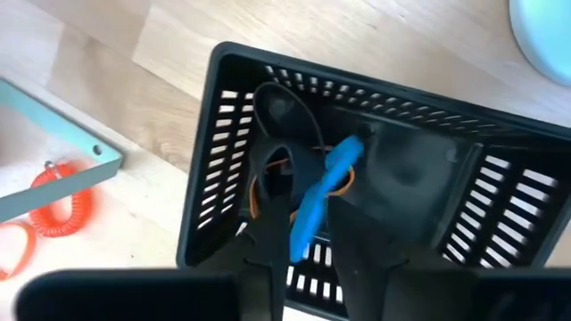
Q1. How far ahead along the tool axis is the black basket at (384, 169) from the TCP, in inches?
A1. 2.4 inches

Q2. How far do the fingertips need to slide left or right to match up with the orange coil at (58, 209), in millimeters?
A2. 178 millimeters to the left

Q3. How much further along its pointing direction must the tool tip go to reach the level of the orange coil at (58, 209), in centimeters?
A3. 9.0 centimeters

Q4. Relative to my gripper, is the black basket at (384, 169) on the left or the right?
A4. Right

